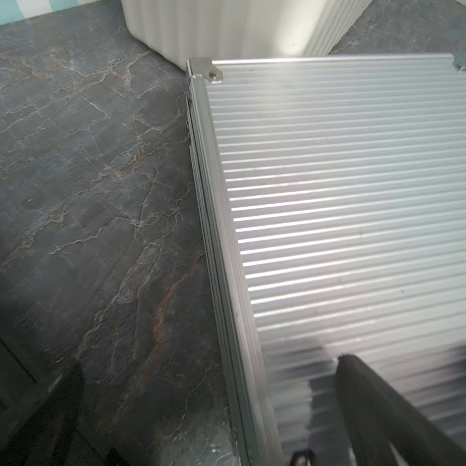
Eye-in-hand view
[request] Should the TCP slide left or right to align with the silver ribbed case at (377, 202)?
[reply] right
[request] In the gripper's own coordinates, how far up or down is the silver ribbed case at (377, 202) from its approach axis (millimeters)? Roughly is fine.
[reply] up 39
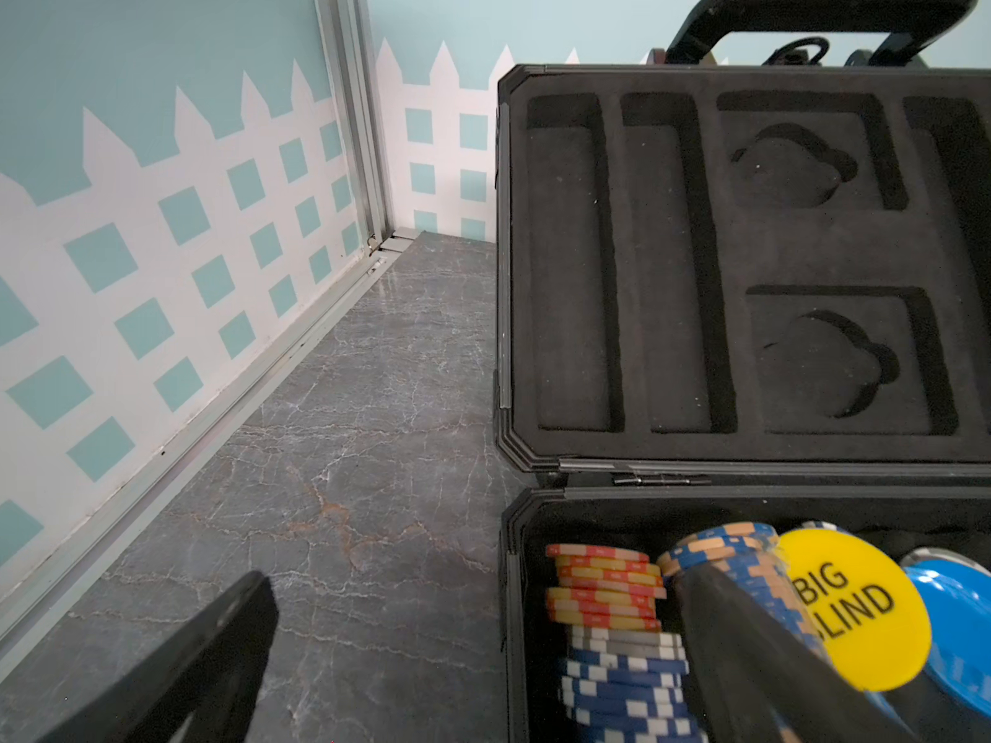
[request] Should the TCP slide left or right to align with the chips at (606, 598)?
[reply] right
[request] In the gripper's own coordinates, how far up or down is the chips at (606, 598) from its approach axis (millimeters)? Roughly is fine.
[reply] down 42
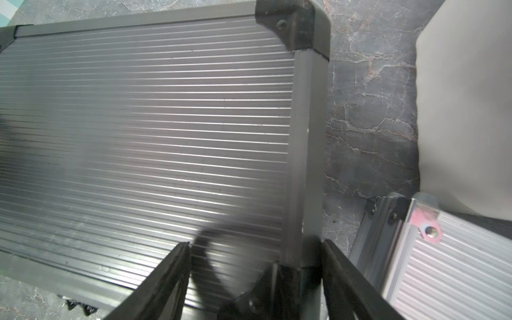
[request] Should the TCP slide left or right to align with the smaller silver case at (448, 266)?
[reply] right
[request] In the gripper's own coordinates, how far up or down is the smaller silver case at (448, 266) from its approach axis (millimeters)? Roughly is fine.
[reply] down 8
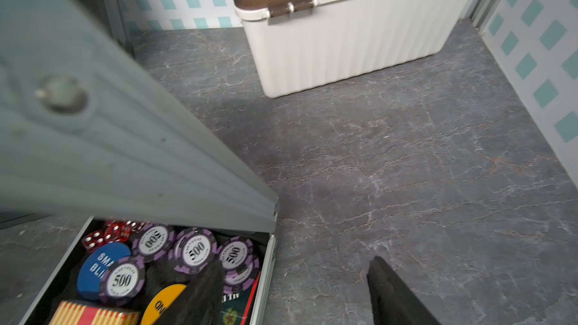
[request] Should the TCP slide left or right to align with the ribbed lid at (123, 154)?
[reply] left
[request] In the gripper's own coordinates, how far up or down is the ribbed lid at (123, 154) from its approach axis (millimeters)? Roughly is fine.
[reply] up 66
